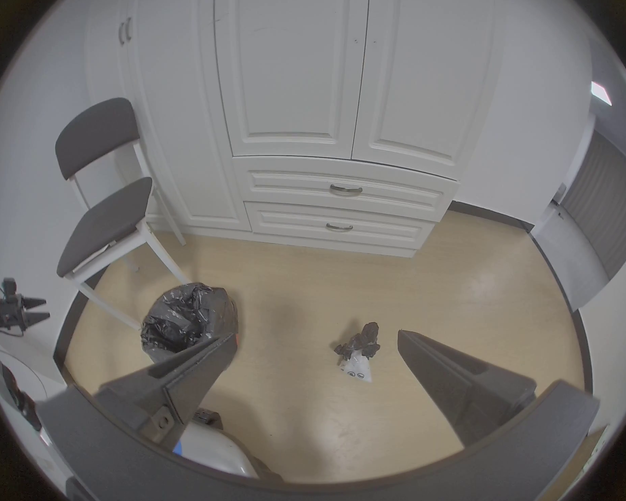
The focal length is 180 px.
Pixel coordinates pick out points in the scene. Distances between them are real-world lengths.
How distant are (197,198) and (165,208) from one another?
18.9 cm

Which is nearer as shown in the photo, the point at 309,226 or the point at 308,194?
the point at 308,194

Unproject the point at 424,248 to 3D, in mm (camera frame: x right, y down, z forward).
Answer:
(613, -7, 872)

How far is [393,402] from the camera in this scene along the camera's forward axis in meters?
0.433

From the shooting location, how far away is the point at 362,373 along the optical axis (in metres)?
0.460

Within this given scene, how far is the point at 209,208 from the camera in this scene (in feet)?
2.396

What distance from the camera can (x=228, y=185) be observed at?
62.6 centimetres

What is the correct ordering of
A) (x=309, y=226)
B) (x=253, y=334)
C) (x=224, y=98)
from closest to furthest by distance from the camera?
1. (x=224, y=98)
2. (x=253, y=334)
3. (x=309, y=226)

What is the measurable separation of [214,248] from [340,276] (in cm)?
65.5

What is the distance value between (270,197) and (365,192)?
34.7cm

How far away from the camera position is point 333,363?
52.7cm

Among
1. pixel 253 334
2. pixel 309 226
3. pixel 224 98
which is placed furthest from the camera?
pixel 309 226

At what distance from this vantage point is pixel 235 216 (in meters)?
0.747

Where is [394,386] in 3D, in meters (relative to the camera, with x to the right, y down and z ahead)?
(0.272, 0.455, 0.468)

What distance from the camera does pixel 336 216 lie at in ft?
2.244

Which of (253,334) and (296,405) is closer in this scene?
(296,405)

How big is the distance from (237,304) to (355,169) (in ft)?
2.160

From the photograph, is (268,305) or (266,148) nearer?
(266,148)

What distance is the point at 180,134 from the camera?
0.465 m

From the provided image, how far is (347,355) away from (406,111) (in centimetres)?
72.4

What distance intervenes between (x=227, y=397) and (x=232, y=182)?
29.99 inches

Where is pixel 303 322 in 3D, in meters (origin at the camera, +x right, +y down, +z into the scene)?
(-0.036, 0.266, 0.622)

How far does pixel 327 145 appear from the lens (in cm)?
48.1
